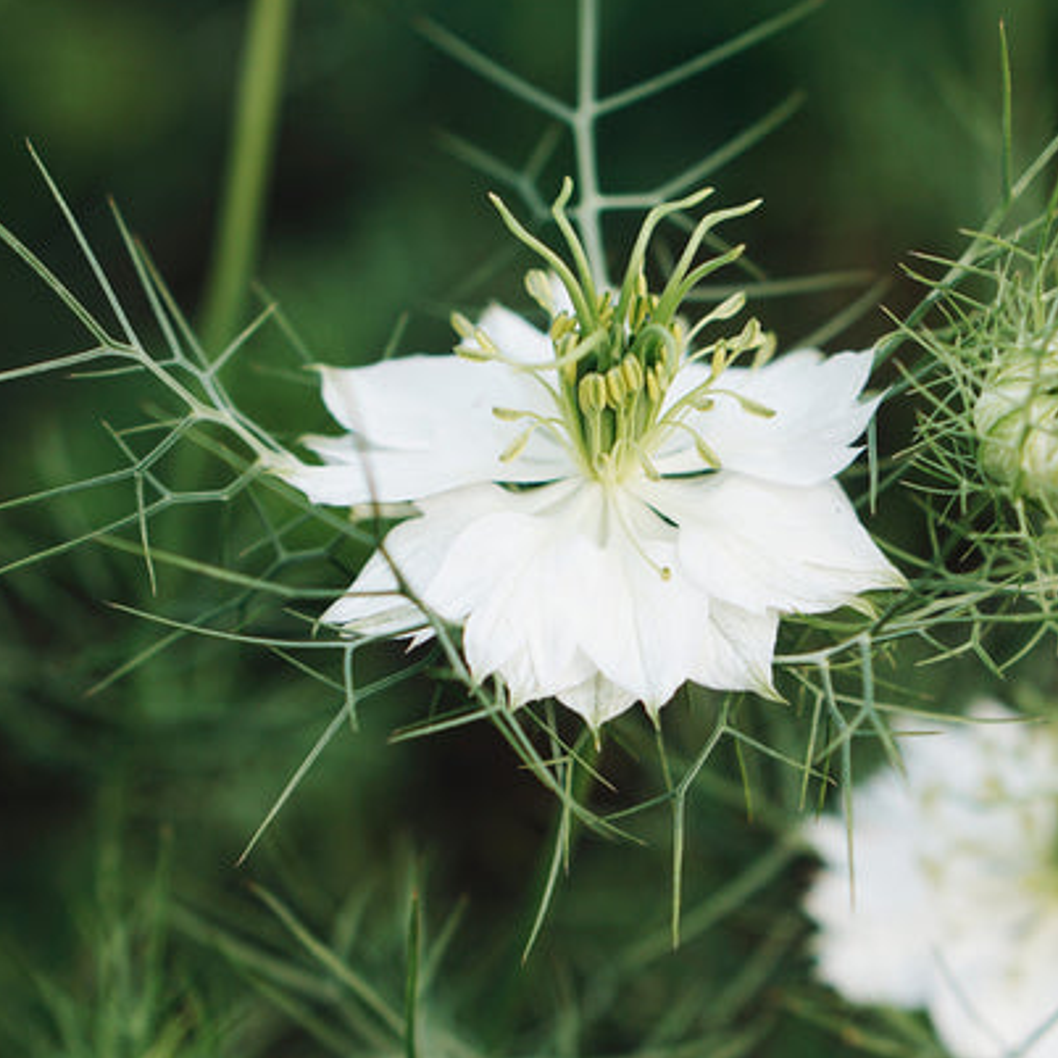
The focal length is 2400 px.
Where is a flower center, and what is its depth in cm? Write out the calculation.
Position in the image: (630, 351)
Opposite edges: (619, 480), (656, 206)
Span in the image = sqrt((656 - 619)**2 + (480 - 206)**2) = 276 px
True span ~ 1.8 cm
Depth = focal length * true span / span in the image = 2400 * 1.8 / 276 = 15.7 cm
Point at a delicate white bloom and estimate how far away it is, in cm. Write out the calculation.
Position in the image: (601, 496)
Opposite edges: (280, 469), (848, 501)
Span in the image = sqrt((848 - 280)**2 + (501 - 469)**2) = 569 px
True span ~ 3.8 cm
Depth = focal length * true span / span in the image = 2400 * 3.8 / 569 = 16.0 cm
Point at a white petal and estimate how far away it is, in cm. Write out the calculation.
Position in the image: (432, 427)
Opposite edges: (280, 469), (551, 401)
Span in the image = sqrt((551 - 280)**2 + (469 - 401)**2) = 279 px
True span ~ 1.9 cm
Depth = focal length * true span / span in the image = 2400 * 1.9 / 279 = 16.3 cm
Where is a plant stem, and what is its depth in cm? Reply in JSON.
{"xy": [251, 138], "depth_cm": 23.3}
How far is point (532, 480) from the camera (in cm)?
16.3
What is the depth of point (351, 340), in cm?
26.5
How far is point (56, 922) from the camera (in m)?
0.265
